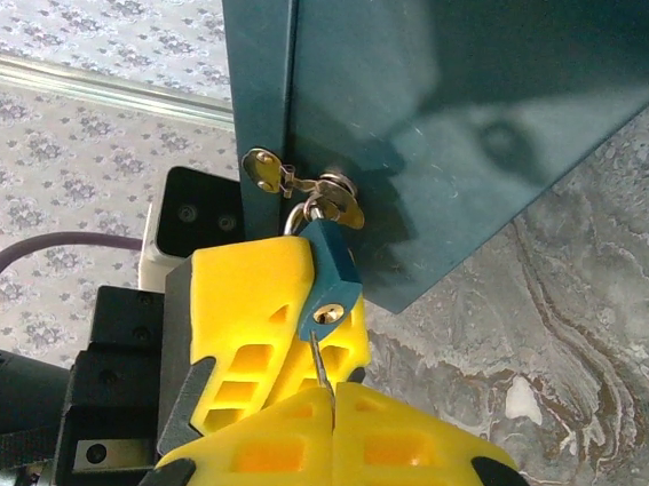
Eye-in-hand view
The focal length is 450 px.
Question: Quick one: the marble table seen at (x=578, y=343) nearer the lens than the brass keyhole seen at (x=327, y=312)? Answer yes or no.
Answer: No.

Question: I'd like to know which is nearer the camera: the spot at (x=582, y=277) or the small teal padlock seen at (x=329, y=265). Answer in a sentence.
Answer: From the camera's viewpoint, the closer of the spot at (x=582, y=277) and the small teal padlock seen at (x=329, y=265) is the small teal padlock seen at (x=329, y=265).

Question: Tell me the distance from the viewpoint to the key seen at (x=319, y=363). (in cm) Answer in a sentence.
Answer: The distance between the lens and the key seen at (x=319, y=363) is 12.0 cm.

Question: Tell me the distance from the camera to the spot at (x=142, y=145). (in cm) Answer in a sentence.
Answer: The depth of the spot at (x=142, y=145) is 77.1 cm.

